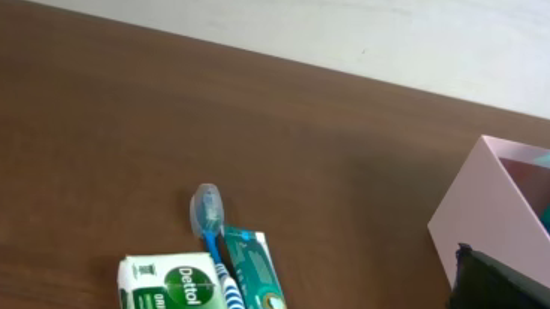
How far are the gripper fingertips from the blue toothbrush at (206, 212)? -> Approximately 23.8 cm.
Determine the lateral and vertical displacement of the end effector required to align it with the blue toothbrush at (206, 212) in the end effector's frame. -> 1.0 cm to the left and 13.6 cm down.
